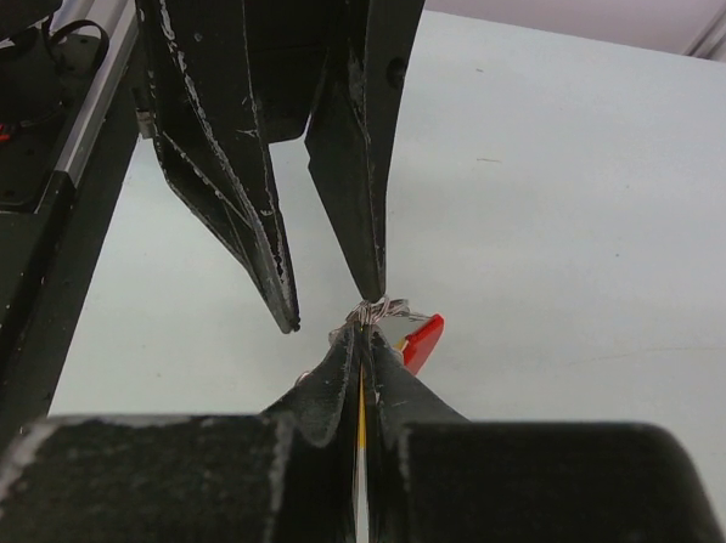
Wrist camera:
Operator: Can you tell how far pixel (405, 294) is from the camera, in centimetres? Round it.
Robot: 36 cm
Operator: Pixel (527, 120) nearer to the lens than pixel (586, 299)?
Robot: No
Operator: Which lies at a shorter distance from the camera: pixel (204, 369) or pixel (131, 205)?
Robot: Pixel (204, 369)
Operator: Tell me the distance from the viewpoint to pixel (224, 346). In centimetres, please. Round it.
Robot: 32 cm
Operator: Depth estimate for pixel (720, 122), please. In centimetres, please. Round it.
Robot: 55 cm
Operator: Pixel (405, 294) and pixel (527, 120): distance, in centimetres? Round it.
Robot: 26 cm
